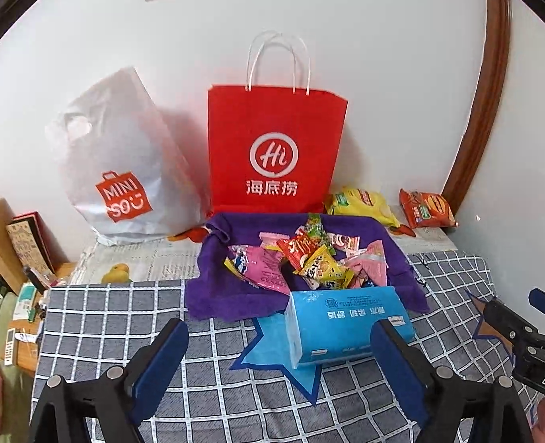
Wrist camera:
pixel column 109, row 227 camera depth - 0.391 metres
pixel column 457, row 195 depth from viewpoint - 0.603 metres
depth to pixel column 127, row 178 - 0.347 metres
